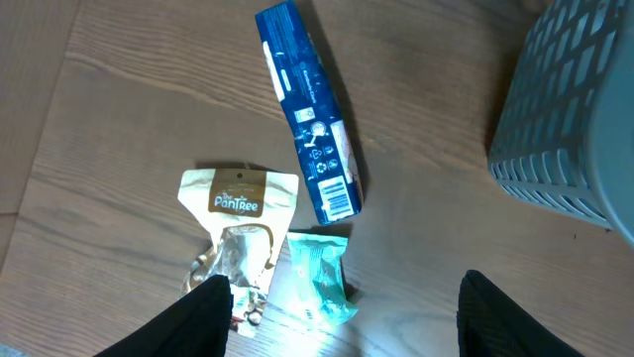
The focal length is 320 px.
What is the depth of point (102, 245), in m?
0.482
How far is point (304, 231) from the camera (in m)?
0.446
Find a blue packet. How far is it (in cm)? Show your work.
Location: (304, 93)
Edges: (287, 119), (336, 103)
Size in pixels = √((336 − 287)² + (119 − 103)²) = 52 px
Real size ≈ 6.1 cm
Depth = focal length × real size / size in pixels = 320 × 6.1 / 52 = 37.5 cm
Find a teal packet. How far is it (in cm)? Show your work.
Location: (318, 251)
Edges: (317, 235), (330, 325)
Size in pixels = √((330 − 317)² + (325 − 235)²) = 91 px
Real size ≈ 11.4 cm
Depth = focal length × real size / size in pixels = 320 × 11.4 / 91 = 40.1 cm
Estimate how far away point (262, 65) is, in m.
0.459
